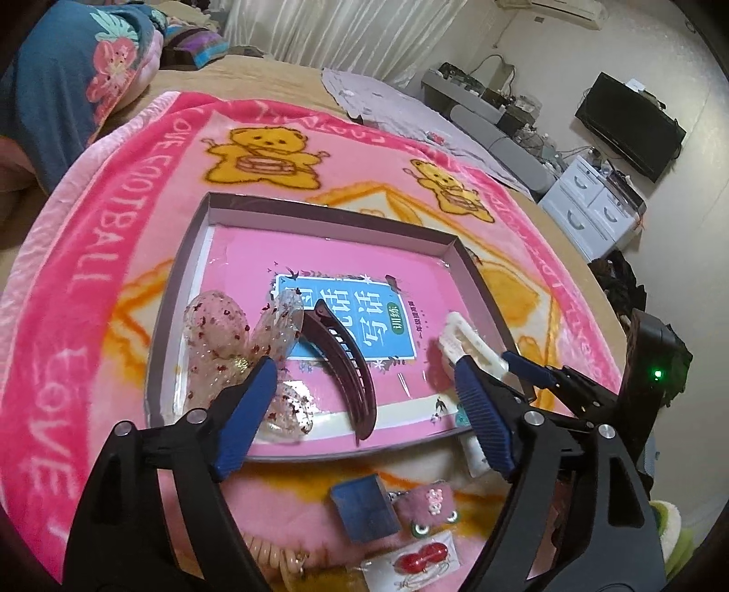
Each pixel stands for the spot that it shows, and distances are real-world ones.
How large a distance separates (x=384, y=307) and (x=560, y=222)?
164.7 cm

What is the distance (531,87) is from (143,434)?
2.835 m

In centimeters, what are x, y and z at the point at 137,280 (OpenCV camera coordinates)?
(-19.4, -0.9, 18.4)

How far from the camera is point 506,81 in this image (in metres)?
1.890

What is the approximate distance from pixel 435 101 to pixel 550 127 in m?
1.226

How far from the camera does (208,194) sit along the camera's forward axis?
0.230 metres

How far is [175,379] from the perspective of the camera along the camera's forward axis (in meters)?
0.152

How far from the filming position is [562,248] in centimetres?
68.6

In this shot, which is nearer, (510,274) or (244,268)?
(244,268)

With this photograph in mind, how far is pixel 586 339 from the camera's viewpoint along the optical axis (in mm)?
422

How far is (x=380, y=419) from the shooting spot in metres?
0.194

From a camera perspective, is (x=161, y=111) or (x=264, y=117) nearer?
(x=161, y=111)

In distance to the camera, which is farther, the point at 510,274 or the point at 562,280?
the point at 562,280

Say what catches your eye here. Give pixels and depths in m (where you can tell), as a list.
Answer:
- coiled hair tie (274, 553)
- blue card (365, 506): 0.129 m
- packet (419, 563)
- shallow grey tray (180, 273): 0.180 m
- maroon curved hair clip (346, 369): 0.191 m
- pink cloth clip (428, 501): 0.136 m

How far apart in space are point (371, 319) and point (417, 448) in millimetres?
119

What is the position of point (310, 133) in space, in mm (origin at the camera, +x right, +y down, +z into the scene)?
(-102, -301, 473)

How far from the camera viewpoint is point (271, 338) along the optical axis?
6.80 inches

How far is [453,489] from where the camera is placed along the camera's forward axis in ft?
0.566
